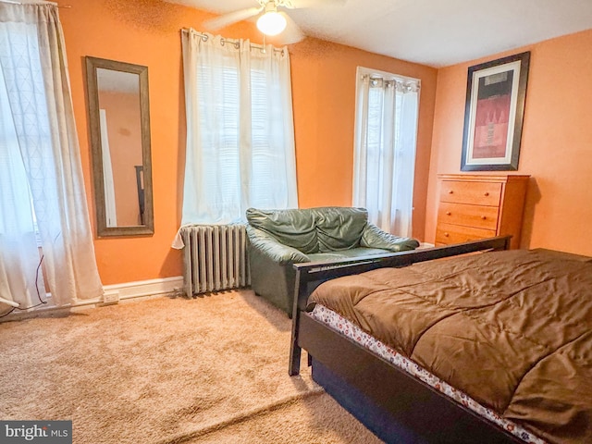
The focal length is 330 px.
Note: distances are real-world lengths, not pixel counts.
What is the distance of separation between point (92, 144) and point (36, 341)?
1552mm

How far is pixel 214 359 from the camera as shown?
2084 millimetres

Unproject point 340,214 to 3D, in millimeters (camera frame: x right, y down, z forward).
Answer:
(491, -86, 3592)

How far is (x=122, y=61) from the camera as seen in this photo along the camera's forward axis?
2.78 m

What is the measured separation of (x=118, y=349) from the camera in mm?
2174

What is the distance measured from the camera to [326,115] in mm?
3832

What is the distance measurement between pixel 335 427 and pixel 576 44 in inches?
165

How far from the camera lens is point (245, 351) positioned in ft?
7.18

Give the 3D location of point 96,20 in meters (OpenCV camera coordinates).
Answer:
(-1.61, -1.63, 2.65)

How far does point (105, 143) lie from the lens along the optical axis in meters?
2.79

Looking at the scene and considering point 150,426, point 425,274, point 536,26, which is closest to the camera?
point 150,426

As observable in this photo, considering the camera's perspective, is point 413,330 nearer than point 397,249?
Yes

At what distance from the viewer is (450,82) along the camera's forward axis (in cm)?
450

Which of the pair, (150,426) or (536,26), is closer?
(150,426)

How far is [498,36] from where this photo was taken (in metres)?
3.46

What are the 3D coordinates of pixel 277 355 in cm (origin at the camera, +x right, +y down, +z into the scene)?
(-12, 87, 214)

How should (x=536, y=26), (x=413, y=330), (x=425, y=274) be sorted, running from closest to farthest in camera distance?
(x=413, y=330) → (x=425, y=274) → (x=536, y=26)

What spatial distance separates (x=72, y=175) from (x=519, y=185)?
4.32 m

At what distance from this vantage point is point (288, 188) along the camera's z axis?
11.8ft

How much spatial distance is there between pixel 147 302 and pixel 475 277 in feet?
8.70

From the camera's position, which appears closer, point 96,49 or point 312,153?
point 96,49

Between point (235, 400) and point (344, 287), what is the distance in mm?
831

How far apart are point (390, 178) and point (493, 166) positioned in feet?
4.02
